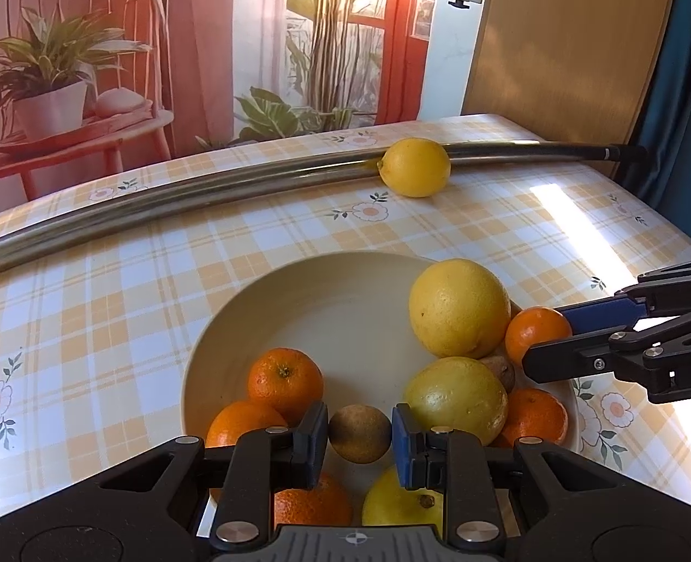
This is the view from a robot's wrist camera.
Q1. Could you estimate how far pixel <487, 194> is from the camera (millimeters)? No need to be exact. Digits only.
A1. 391

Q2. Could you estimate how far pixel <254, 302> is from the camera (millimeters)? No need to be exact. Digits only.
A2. 223

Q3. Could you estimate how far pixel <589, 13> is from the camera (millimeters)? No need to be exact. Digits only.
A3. 480

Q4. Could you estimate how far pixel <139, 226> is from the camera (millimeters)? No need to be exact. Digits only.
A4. 309

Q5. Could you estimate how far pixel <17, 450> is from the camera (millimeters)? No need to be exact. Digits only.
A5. 157

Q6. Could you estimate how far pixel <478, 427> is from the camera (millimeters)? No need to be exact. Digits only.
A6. 149

